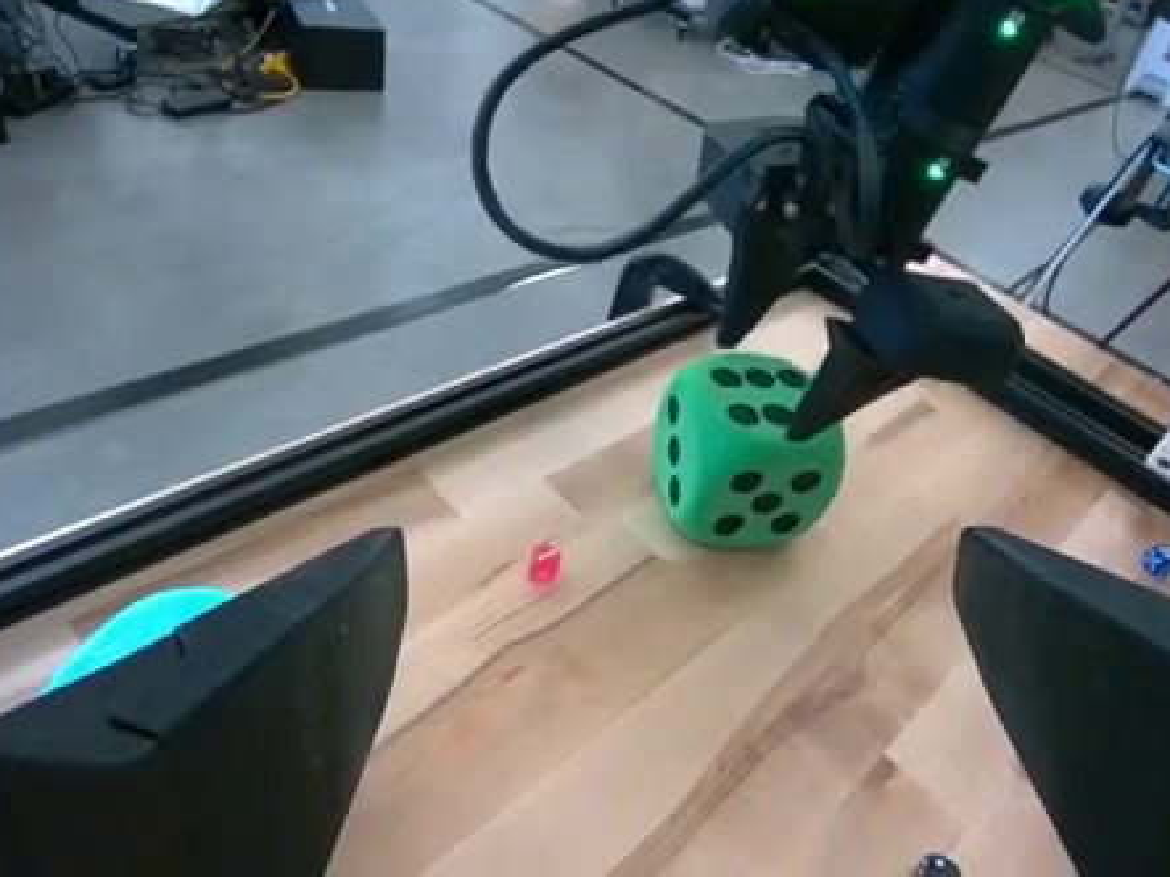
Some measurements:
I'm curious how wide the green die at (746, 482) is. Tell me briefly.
Close to 9.7 cm.

